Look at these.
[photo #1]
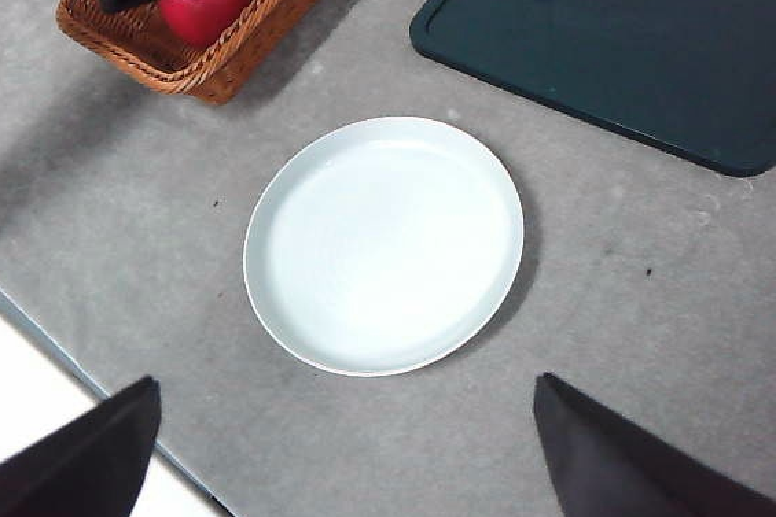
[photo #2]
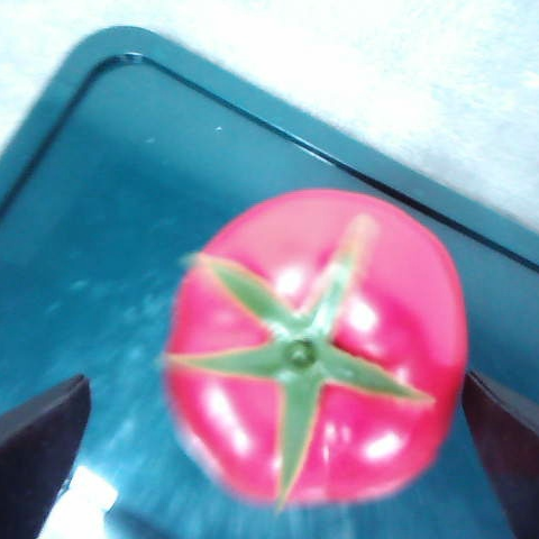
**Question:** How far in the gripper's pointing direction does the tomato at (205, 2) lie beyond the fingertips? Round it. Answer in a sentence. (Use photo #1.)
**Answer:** Measured along the approach axis, the fingertips are short of the tomato at (205, 2) by 41 cm.

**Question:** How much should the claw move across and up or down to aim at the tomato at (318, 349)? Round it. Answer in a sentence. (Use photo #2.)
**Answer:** Getting the TCP in line with the tomato at (318, 349) takes 1 cm right and 2 cm up.

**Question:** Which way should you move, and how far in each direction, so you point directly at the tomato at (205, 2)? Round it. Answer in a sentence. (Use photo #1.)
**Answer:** To face the tomato at (205, 2) head-on, the hand should translate 11 cm left and 7 cm up.

